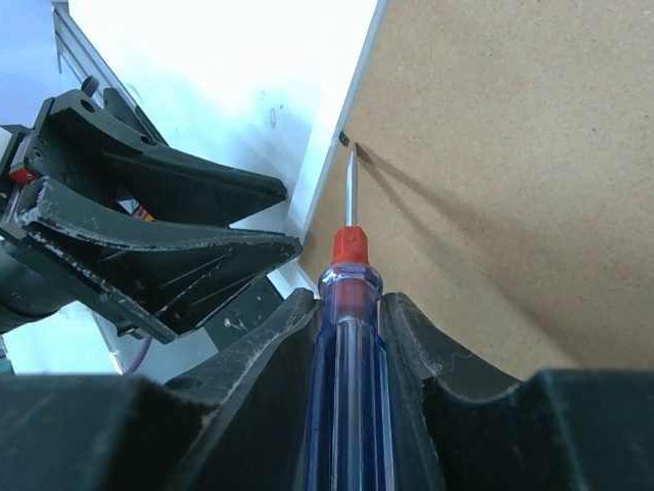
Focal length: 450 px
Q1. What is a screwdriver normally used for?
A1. Turning screws

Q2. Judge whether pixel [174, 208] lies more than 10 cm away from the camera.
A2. yes

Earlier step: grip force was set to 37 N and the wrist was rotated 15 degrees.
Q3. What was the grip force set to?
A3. The grip force was set to 37 N.

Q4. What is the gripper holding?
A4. A screwdriver

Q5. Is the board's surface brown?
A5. Yes, it's brown

